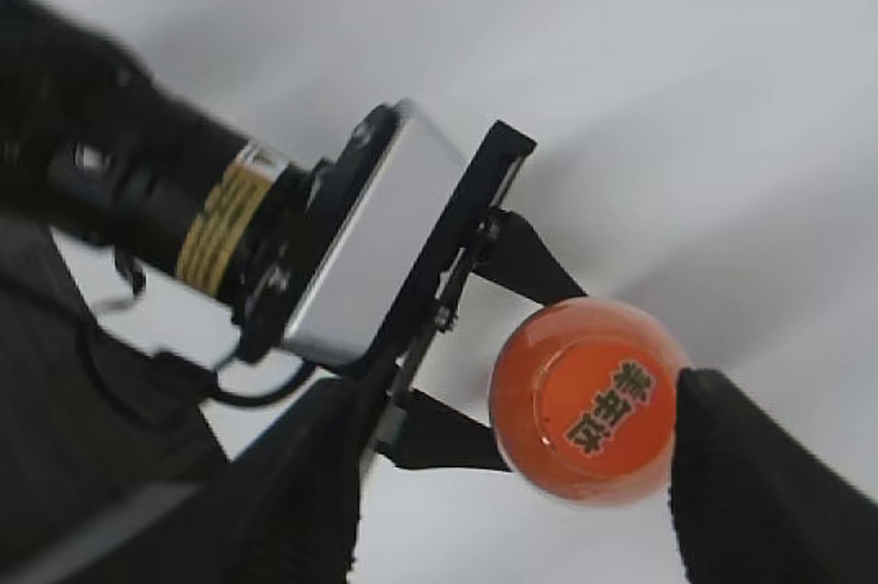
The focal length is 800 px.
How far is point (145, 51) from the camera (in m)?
0.464
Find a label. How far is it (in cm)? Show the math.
Location: (232, 205)
Edges: (190, 284), (264, 150)
Span in the image = sqrt((264 - 190)**2 + (284 - 150)**2) = 153 px
True span ~ 5.4 cm
Depth = focal length * true span / span in the image = 800 * 5.4 / 153 = 28.2 cm
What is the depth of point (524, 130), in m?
0.444
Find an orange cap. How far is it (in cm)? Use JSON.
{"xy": [581, 394], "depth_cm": 17.6}
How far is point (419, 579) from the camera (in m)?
0.408
